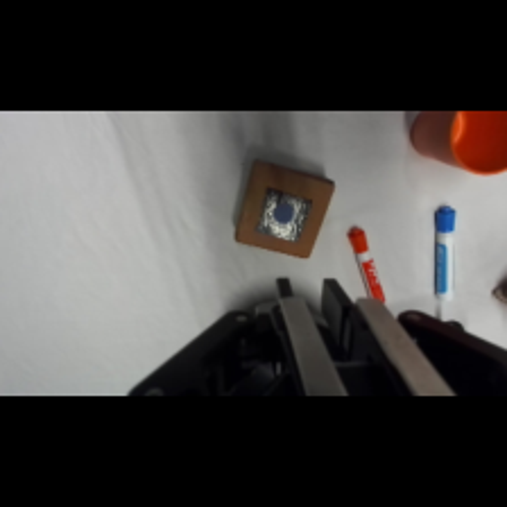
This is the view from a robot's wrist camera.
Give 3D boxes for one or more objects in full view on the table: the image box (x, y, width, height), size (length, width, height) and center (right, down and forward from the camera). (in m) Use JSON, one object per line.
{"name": "blue marker", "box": [437, 206, 18, 95], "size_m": [0.119, 0.020, 0.016], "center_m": [0.239, 0.000, 0.343]}

